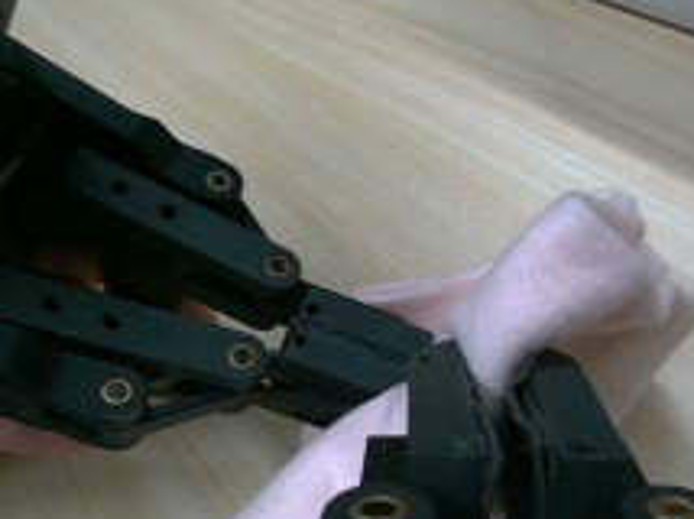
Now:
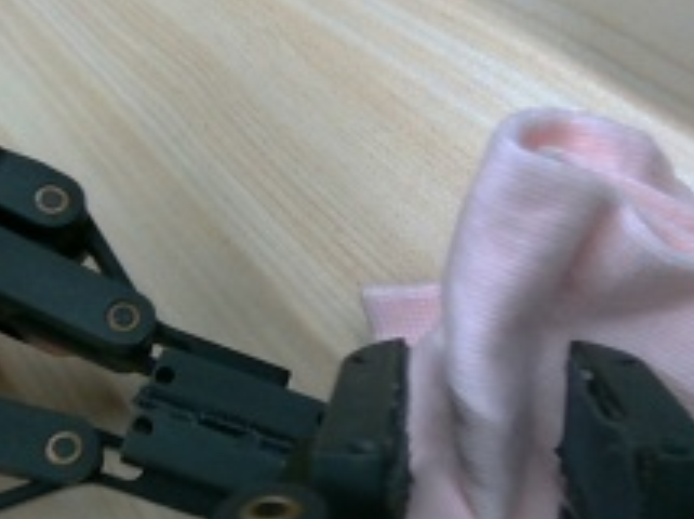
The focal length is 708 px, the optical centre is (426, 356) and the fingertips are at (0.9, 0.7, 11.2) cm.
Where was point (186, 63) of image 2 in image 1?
[235, 118]
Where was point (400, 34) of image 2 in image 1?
[408, 92]
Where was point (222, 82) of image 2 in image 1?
[265, 130]
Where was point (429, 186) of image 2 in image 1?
[432, 200]
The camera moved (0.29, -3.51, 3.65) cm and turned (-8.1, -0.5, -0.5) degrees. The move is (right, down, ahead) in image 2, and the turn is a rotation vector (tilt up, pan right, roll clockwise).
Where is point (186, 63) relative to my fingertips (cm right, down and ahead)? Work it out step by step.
Match in image 1: (235, 118)
Lens distortion: small
Without the rotation = (235, 118) rotated by (8.1, 0.5, 0.5) degrees = (233, -1)
Parallax in y = -1 − 63 = -64 px
Pixels from centre = -1 − 356 = -357 px
Depth = (focal length × move down − pixels from centre × move ahead) / parallax = (708 × (-3.51) − (-357) × 3.65) / (-64) = (-2485.08 − (-1303.05)) / (-64) = -1182.03 / (-64) = 18.5 cm
Right of the camera = (x − centre x) × depth / focal length = (186 − 426) × 18.5 / 708 = -6.3 cm
Down from the camera = (y − centre y) × depth / focal length = (63 − 356) × 18.5 / 708 = -7.7 cm
From the fingertips = (right, down, depth) − fingertips = (-6.3, -7.7, 18.5) − (0.9, 0.7, 11.2) = (-7.2, -8.4, 7.3) cm
Would closing now pinch that exact spot? no
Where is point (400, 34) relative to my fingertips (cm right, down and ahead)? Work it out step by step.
Match in image 1: (408, 92)
Lens distortion: small
Without the rotation = (408, 92) rotated by (8.1, 0.5, 0.5) degrees = (416, -29)
Parallax in y = -29 − 34 = -63 px
Pixels from centre = -29 − 356 = -385 px
Depth = (focal length × move down − pixels from centre × move ahead) / parallax = (708 × (-3.51) − (-385) × 3.65) / (-63) = (-2485.08 − (-1405.25)) / (-63) = -1079.83 / (-63) = 17.1 cm
Right of the camera = (x − centre x) × depth / focal length = (400 − 426) × 17.1 / 708 = -0.6 cm
Down from the camera = (y − centre y) × depth / focal length = (34 − 356) × 17.1 / 708 = -7.8 cm
From the fingertips = (right, down, depth) − fingertips = (-0.6, -7.8, 17.1) − (0.9, 0.7, 11.2) = (-1.5, -8.5, 5.9) cm
Would closing now pinch that exact spot? no
